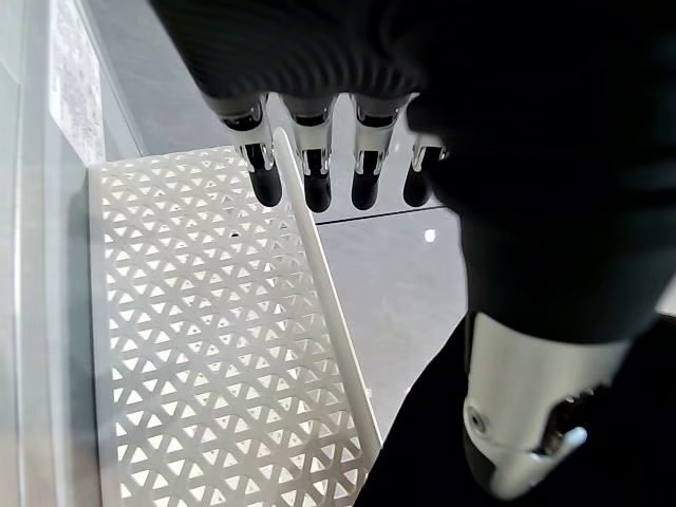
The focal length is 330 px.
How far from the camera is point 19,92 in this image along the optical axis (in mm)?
174

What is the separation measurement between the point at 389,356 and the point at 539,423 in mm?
672

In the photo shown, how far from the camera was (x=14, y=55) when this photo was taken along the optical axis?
17.3cm

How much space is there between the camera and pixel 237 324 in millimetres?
179

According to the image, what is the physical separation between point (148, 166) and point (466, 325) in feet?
0.744

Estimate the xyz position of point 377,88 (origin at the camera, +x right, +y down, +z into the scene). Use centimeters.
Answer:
(0.7, -3.8, 6.7)

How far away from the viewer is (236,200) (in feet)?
0.690

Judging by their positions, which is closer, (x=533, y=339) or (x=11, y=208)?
(x=533, y=339)

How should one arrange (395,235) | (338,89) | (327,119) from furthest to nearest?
1. (395,235)
2. (327,119)
3. (338,89)

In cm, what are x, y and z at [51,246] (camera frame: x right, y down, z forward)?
(-15.9, -1.5, 17.9)

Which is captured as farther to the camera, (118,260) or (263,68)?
(118,260)

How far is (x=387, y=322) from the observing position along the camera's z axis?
2.435 ft

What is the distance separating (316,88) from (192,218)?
161mm

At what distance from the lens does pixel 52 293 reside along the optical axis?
170mm

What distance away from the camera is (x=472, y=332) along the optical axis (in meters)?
0.074

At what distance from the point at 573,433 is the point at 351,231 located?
73.1 centimetres

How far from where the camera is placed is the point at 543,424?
0.070 m

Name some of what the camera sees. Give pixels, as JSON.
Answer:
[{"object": "basket wall", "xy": [211, 349]}]
